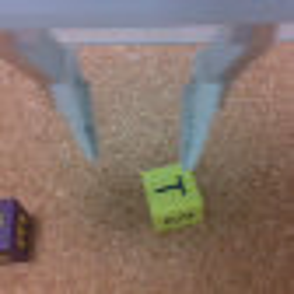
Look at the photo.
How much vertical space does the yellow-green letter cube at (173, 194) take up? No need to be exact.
Its top is 4 cm up.
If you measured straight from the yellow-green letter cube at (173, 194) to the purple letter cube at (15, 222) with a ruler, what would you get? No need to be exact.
That's roughly 11 cm.
